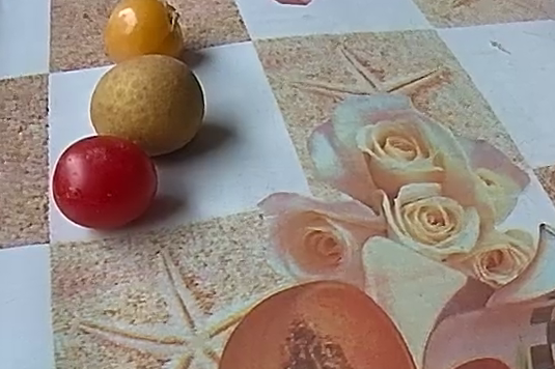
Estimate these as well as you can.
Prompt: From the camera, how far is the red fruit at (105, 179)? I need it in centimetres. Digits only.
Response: 13.5

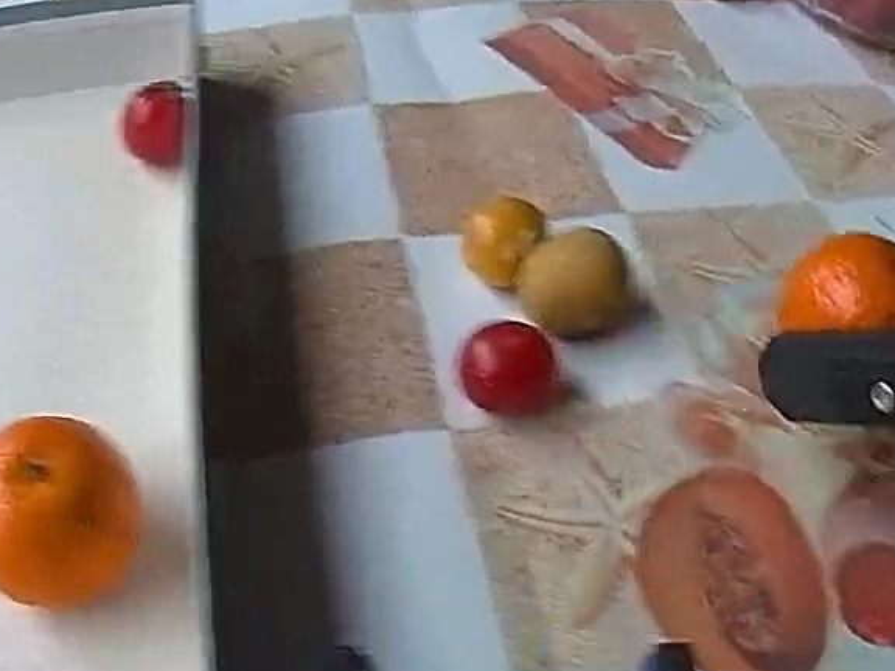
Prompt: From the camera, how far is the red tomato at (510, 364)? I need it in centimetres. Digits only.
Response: 20.7

